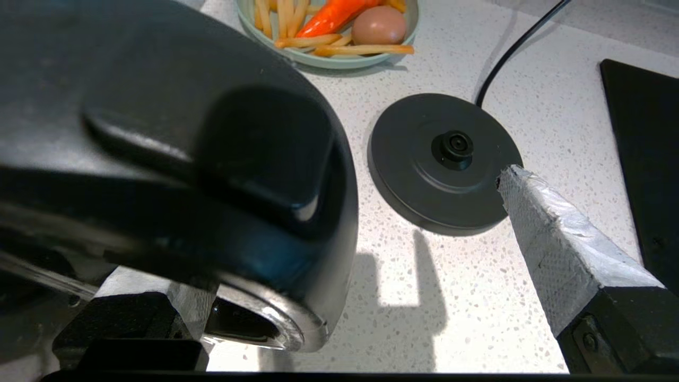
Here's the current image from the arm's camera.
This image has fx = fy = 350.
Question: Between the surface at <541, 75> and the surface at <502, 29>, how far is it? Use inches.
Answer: roughly 3.0 in

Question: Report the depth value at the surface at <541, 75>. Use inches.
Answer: roughly 15.5 in

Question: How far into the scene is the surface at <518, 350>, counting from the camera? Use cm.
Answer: roughly 24.6 cm

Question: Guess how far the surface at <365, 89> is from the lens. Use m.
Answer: roughly 0.340 m

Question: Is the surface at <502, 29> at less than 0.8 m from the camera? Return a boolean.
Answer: true

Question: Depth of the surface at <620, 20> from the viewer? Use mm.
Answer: roughly 425 mm

